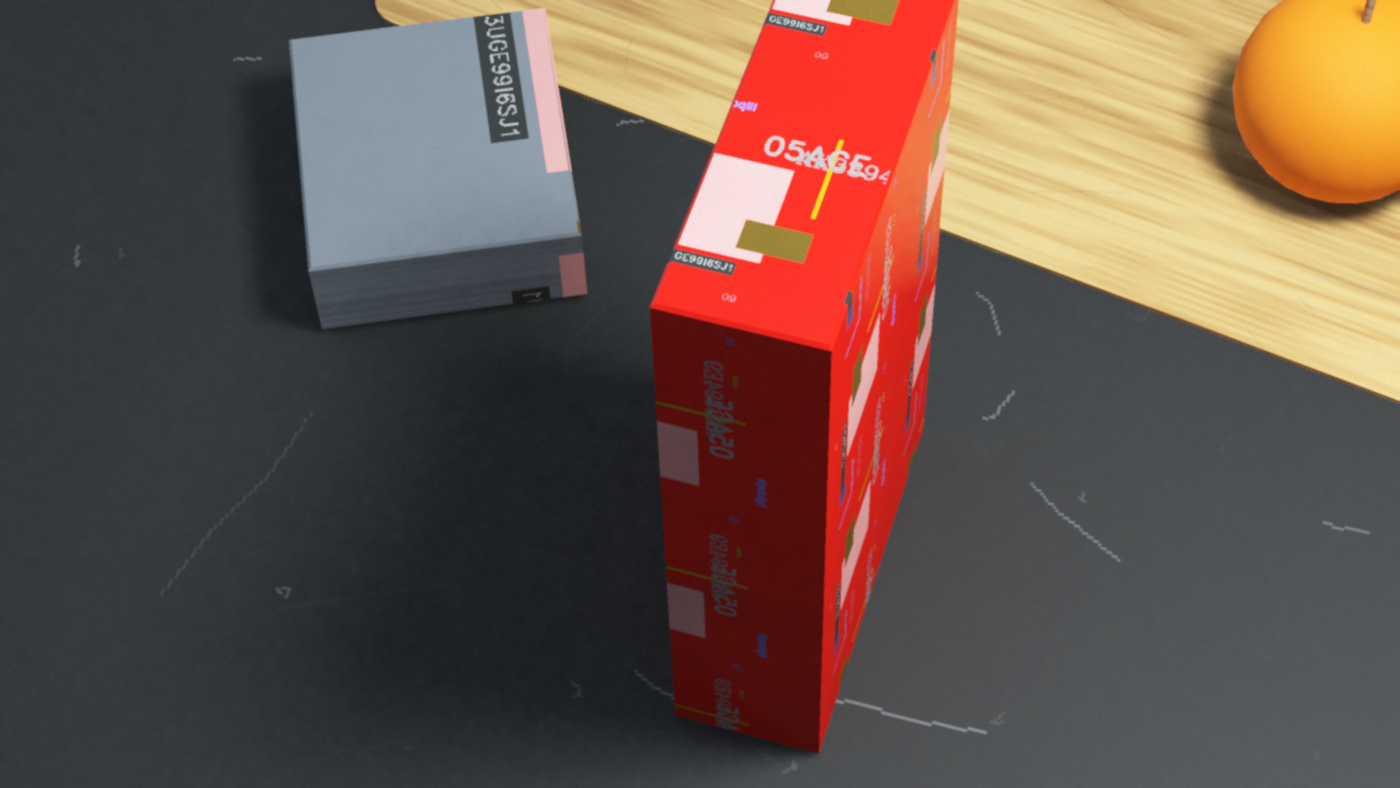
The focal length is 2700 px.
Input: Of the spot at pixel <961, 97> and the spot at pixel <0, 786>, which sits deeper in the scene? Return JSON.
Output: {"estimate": "spot at pixel <961, 97>"}
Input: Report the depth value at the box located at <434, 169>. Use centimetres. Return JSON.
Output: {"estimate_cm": 71.6}
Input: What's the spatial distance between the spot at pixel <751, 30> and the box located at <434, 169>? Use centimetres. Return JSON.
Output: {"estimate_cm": 11.5}
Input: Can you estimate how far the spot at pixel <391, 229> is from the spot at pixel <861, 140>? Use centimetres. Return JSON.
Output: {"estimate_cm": 20.1}
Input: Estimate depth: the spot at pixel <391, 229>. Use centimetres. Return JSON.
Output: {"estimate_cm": 70.4}
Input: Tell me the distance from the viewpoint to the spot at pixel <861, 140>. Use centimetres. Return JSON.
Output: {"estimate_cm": 53.8}
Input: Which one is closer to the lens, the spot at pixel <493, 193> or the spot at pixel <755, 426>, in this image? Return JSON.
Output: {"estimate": "spot at pixel <755, 426>"}
